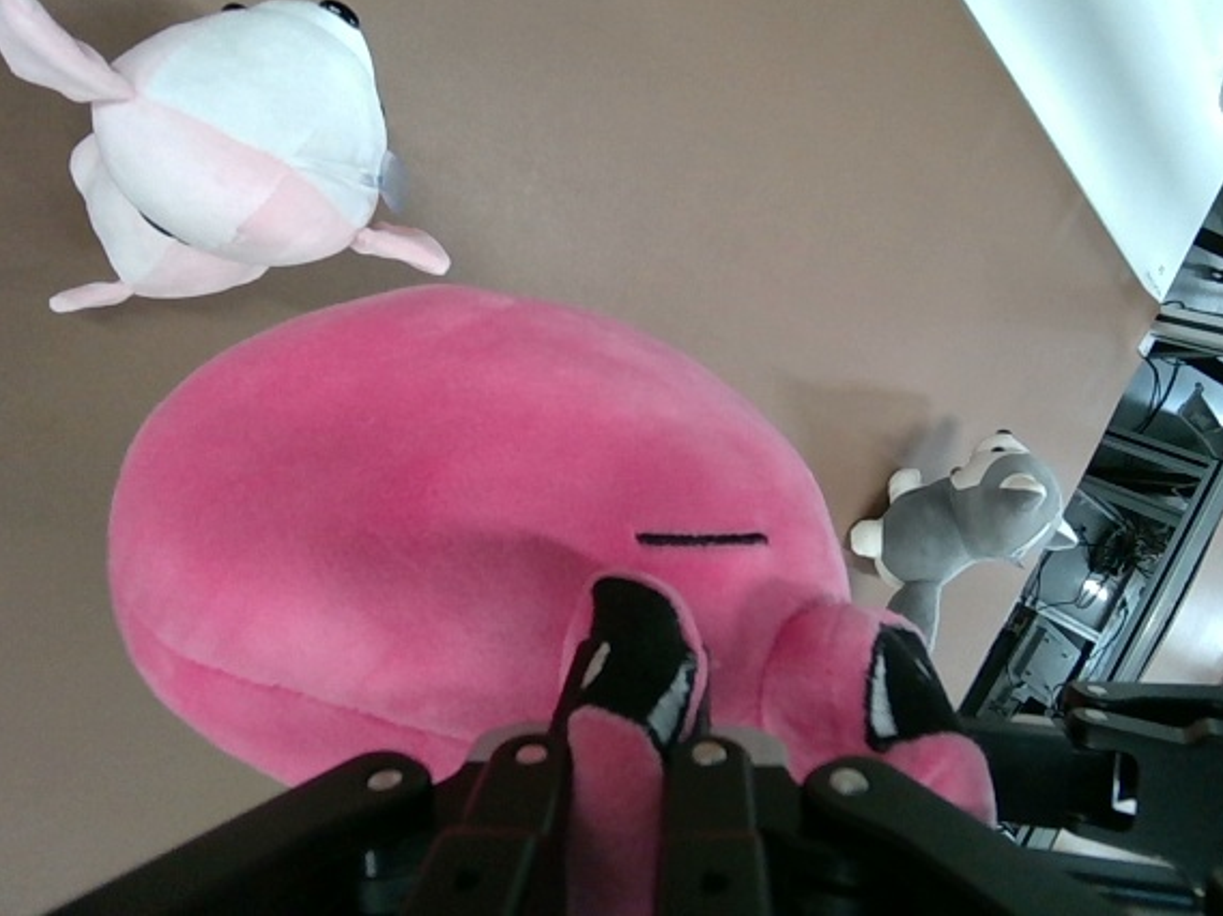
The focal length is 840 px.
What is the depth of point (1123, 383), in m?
1.158
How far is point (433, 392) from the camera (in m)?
0.180
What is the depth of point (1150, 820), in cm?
22.0
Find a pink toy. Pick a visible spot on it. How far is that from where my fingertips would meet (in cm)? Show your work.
Where the fingertips would meet: pixel (640, 724), depth: about 16.4 cm
Pink toy: pixel (372, 512), depth: about 16.8 cm
Forward = object depth - fingertip depth = 16.8 - 16.4 = 0.4 cm
Right of the fingertips: about -5.4 cm
Down from the fingertips: about -4.1 cm
Total distance = sqrt(forward^2 + right^2 + down^2) = sqrt(0.4^2 + (-5.4)^2 + (-4.1)^2) = 6.8 cm
